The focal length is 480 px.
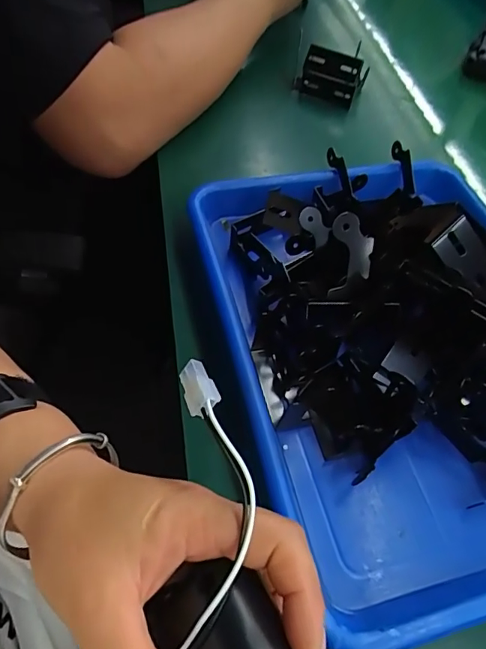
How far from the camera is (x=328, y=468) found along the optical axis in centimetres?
28.5

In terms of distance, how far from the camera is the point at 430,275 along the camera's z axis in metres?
0.280

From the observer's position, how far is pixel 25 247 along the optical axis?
623 mm

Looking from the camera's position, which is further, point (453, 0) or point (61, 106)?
point (453, 0)

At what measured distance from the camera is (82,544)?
174 millimetres

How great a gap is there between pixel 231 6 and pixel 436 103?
3.170 ft

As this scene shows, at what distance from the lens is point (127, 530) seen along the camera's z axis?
0.571 feet

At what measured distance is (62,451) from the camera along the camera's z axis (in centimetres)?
21.4

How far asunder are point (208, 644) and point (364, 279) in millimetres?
201

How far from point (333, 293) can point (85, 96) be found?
24.8 cm

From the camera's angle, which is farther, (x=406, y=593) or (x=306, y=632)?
(x=406, y=593)

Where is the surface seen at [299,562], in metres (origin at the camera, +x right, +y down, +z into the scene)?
(0.020, 0.082, 0.165)

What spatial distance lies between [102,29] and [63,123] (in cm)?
9.4

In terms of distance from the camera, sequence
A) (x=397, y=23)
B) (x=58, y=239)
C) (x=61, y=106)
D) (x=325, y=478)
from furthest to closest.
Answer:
(x=397, y=23), (x=58, y=239), (x=61, y=106), (x=325, y=478)

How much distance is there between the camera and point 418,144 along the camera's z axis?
54.2cm

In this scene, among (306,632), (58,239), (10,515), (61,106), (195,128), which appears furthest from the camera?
(58,239)

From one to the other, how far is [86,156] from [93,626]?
37.7 cm

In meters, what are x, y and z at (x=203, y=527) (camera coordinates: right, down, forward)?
(-0.014, 0.073, 0.172)

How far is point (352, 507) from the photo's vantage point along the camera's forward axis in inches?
10.79

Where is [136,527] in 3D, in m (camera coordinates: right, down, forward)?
(-0.039, 0.074, 0.174)

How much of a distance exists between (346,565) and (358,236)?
0.181m

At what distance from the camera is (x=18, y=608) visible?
0.886 feet

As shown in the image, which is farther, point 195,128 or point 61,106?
point 195,128
